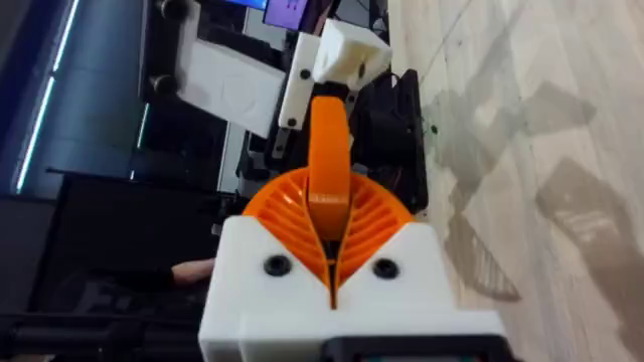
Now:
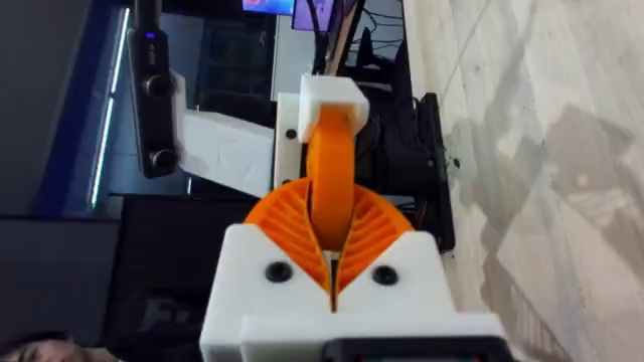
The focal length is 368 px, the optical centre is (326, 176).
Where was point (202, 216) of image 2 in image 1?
[152, 202]
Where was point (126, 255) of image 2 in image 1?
[60, 238]
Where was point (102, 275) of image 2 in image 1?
[28, 258]
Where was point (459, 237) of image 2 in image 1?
[431, 197]
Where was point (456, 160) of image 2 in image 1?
[434, 127]
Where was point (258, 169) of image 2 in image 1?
[262, 94]
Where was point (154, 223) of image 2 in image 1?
[97, 206]
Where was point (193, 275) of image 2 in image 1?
[135, 263]
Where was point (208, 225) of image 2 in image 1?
[157, 212]
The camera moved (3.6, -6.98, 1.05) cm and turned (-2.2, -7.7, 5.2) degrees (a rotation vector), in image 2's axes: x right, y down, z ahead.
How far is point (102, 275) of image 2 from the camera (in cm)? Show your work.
Same point in image 1: (28, 258)
Lens distortion: small
Without the rotation = (28, 258) rotated by (2.2, 7.7, -5.2) degrees = (111, 259)
Disparity in y = 259 − 275 = -16 px
Pixels from centre = 259 − 176 = 83 px
Depth = (focal length × move down − pixels from centre × move ahead) ÷ disparity = (368 × (-6.98) − 83 × 1.05) ÷ (-16) = (-2568.64 − 87.15) ÷ (-16) = -2655.79 ÷ (-16) = 166.0 cm
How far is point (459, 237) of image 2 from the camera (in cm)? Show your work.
Same point in image 1: (431, 197)
Lens distortion: small
Without the rotation = (431, 197) rotated by (2.2, 7.7, -5.2) degrees = (488, 171)
Disparity in y = 171 − 237 = -66 px
Pixels from centre = 171 − 176 = -5 px
Depth = (focal length × move down − pixels from centre × move ahead) ÷ disparity = (368 × (-6.98) − (-5) × 1.05) ÷ (-66) = (-2568.64 − (-5.25)) ÷ (-66) = -2563.39 ÷ (-66) = 38.8 cm
